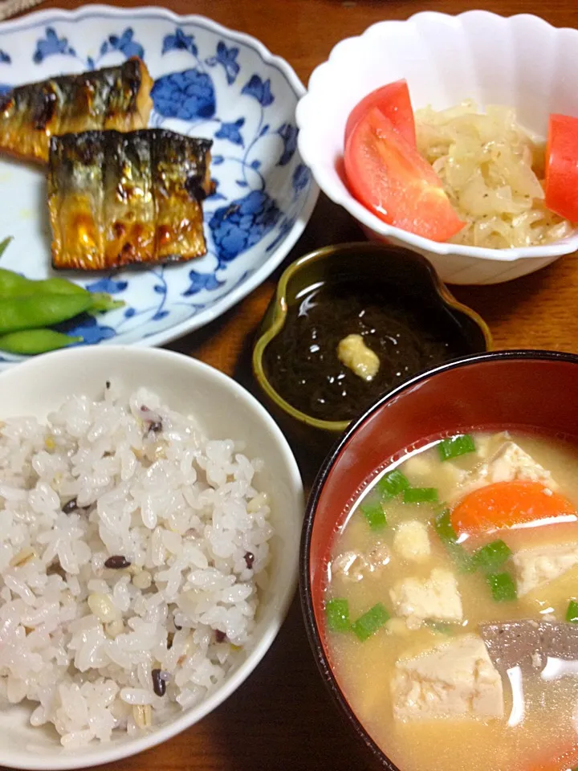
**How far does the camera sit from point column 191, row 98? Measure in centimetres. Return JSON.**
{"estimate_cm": 45.1}

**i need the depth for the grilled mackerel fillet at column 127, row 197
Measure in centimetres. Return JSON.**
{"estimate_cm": 41.1}

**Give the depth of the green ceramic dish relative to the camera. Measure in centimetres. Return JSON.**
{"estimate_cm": 36.9}

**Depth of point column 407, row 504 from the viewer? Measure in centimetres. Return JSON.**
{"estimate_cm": 31.7}

